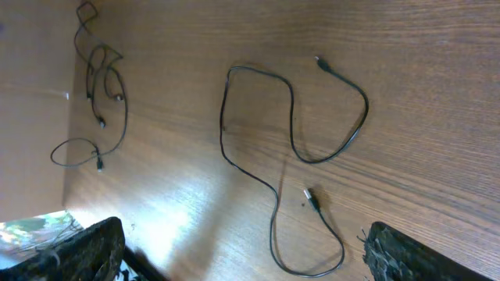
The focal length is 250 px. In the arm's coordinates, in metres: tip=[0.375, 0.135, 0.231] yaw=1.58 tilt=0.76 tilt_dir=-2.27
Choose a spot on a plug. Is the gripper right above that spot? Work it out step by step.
Plug: at (309, 195)
Going straight down, the gripper lands at: (371, 176)
Offset right in the image ≈ -0.074 m
Offset up in the image ≈ -0.029 m
Image right, in the arm's axes = (cos(yaw), sin(yaw)) = (cos(1.58), sin(1.58)) = (-0.009, 1.000)
Image up, in the arm's axes = (-sin(yaw), cos(yaw)) = (-1.000, -0.009)
Move = offset right × image right + offset up × image up = -0.074 × (-0.009, 1.000) + (-0.029) × (-1.000, -0.009) = (0.030, -0.074) m
Target = tip + move = (0.375, 0.135) + (0.030, -0.074) = (0.405, 0.061) m
Distance to move = √(0.030² + (-0.074)²) = 0.080 m
Lined up (within 0.02 m)? 0.080 ≥ 0.02, so no
